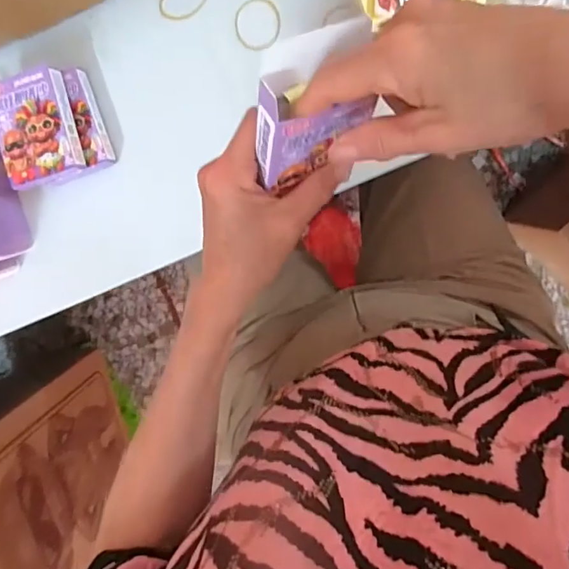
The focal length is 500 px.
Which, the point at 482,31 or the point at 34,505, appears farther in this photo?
the point at 34,505

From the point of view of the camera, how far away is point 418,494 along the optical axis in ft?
0.954

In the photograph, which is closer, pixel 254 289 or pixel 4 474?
pixel 254 289

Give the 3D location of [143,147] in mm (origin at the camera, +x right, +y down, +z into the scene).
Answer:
(-136, -135, 459)

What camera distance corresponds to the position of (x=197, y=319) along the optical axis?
1.050 feet

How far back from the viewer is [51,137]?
15.94 inches

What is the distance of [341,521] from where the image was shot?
0.282 m

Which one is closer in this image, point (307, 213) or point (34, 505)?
point (307, 213)

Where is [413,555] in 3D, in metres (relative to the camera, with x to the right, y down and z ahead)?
(0.059, 0.124, 0.263)

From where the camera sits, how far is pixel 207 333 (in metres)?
0.317

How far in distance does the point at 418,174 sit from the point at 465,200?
0.054m

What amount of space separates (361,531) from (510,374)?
14.4cm

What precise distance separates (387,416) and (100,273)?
0.314 meters

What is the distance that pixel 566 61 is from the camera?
0.182 metres

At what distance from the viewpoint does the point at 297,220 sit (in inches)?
11.75

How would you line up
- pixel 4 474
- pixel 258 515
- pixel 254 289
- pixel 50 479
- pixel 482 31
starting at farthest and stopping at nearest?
pixel 50 479 → pixel 4 474 → pixel 254 289 → pixel 258 515 → pixel 482 31

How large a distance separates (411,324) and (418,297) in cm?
6.4

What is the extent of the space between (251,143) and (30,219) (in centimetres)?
29.6

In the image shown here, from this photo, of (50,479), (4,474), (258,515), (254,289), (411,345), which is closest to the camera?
(258,515)

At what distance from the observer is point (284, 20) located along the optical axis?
16.29 inches

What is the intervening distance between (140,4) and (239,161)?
9.88 inches

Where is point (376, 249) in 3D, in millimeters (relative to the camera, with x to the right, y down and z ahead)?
(104, -47, 589)

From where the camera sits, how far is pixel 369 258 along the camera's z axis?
23.71 inches
